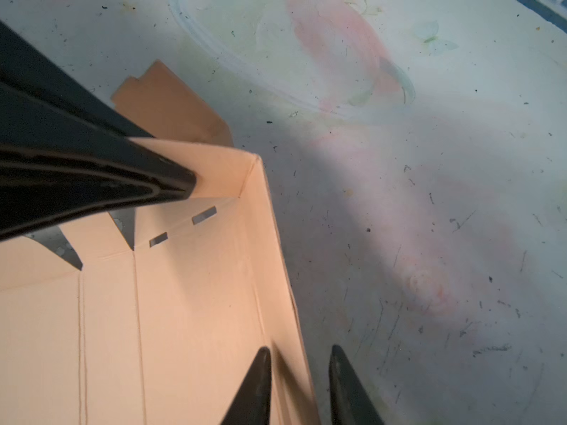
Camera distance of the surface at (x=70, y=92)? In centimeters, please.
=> 7.1
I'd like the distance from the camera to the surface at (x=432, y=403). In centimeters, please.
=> 14.9
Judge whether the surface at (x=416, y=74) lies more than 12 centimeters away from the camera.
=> Yep.
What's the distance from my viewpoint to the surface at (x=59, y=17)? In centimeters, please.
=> 27.3
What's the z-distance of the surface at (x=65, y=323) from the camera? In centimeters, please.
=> 16.7
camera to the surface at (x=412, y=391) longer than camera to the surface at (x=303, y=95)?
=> Nope.
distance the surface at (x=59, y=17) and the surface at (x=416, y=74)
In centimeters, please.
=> 37.2
